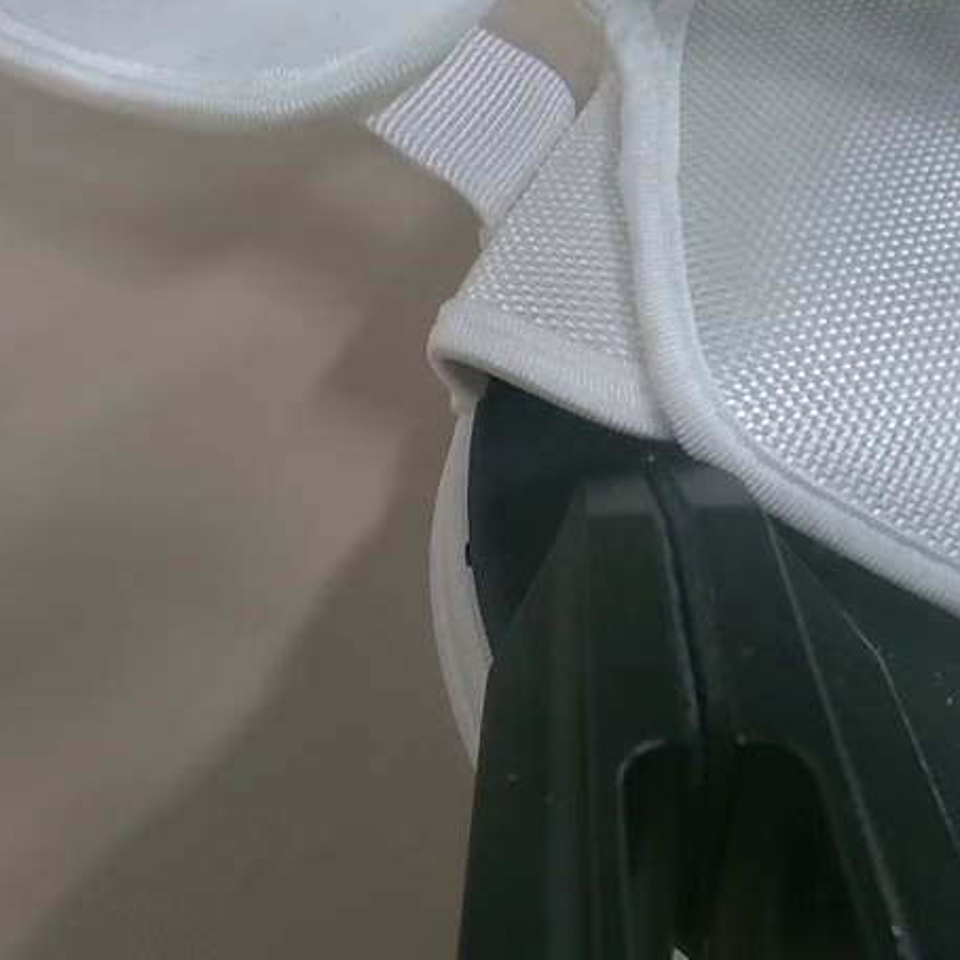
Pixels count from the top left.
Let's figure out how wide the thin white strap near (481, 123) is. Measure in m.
Best guess: 0.018 m.
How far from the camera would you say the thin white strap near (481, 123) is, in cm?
About 10.8 cm from the camera.
